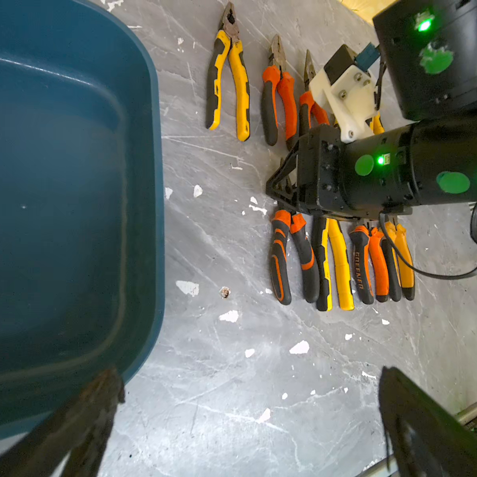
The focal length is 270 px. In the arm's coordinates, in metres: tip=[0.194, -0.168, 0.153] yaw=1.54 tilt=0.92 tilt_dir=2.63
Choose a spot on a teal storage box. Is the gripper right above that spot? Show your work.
Teal storage box: at (7, 206)
Spot straight below the gripper: (153, 349)
Gap right in the image ≈ -0.110 m
Gap up in the image ≈ 0.091 m
Image right, in the arm's axes = (cos(yaw), sin(yaw)) = (cos(1.54), sin(1.54)) = (0.031, 1.000)
Image up, in the arm's axes = (-sin(yaw), cos(yaw)) = (-1.000, 0.031)
Move = gap right × image right + gap up × image up = -0.110 × (0.031, 1.000) + 0.091 × (-1.000, 0.031) = (-0.094, -0.107) m
New position = tip + move = (0.194, -0.168) + (-0.094, -0.107) = (0.100, -0.275) m
Distance to move = √((-0.094)² + (-0.107)²) = 0.142 m
Lined up (within 0.02 m)? 0.142 ≥ 0.02, so no
